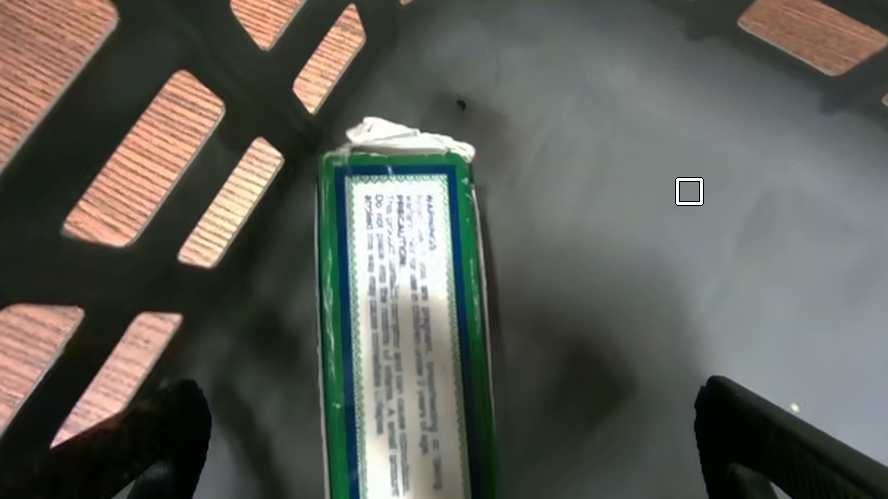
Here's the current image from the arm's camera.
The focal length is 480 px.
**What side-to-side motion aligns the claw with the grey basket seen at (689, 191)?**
right 5.6 cm

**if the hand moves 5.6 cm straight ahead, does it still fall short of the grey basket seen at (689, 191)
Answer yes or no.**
no

